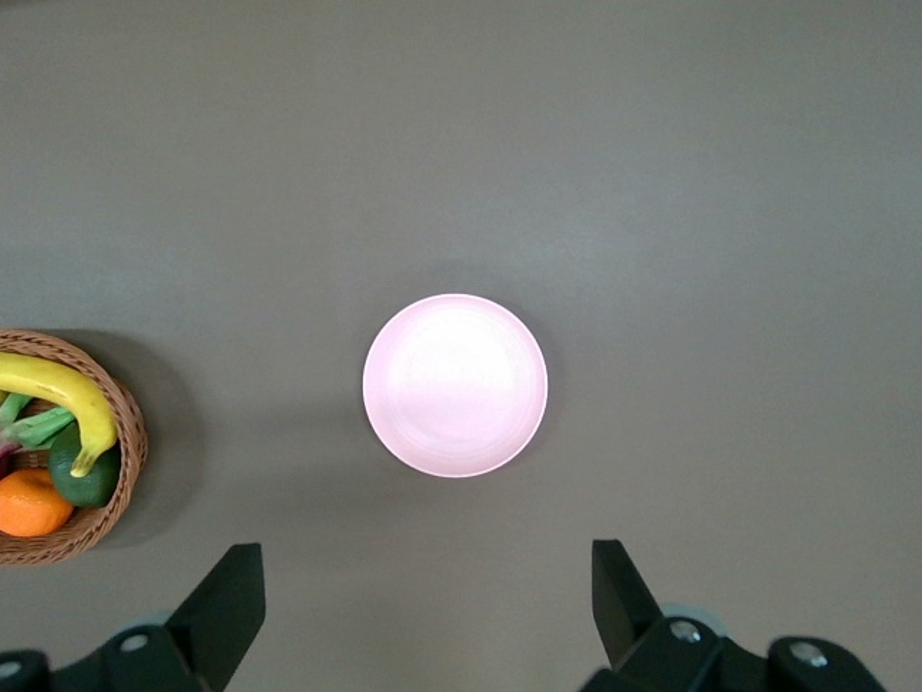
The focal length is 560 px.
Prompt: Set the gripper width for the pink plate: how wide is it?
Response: 7.7in

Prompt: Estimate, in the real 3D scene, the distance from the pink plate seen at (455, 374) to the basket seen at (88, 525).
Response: 16.6in

